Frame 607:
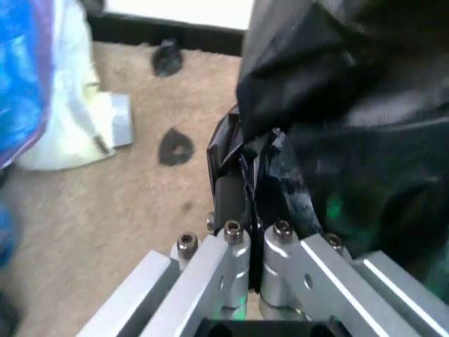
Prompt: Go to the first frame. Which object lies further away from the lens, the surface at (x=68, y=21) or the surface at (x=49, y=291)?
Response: The surface at (x=68, y=21)

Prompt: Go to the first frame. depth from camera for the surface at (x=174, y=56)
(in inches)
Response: ~20.4 inches

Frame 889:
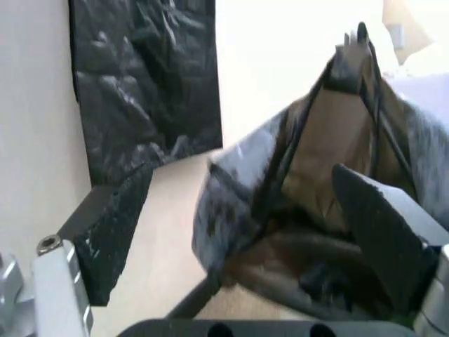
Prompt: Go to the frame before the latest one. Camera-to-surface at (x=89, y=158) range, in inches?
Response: ~15.3 inches

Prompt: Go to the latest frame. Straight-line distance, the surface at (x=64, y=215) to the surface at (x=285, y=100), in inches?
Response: ~35.8 inches

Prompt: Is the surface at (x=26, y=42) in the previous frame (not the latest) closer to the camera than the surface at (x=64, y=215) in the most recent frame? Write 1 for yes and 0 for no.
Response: 1

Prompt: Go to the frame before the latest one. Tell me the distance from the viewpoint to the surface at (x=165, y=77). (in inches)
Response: ~19.7 inches

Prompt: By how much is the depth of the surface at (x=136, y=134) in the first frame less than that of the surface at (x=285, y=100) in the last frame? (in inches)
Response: 23.8 inches

